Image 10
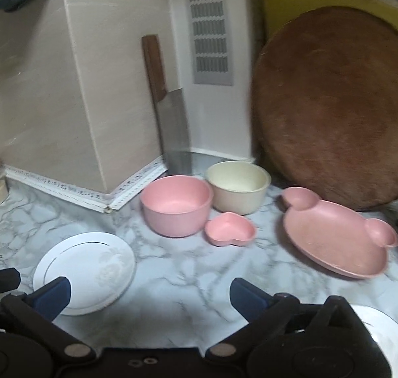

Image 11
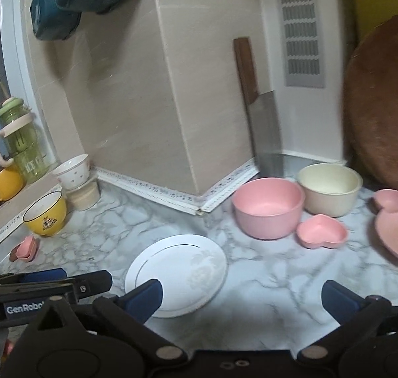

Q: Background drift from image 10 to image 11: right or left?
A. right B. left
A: A
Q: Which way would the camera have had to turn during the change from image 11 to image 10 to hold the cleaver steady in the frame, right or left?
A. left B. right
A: A
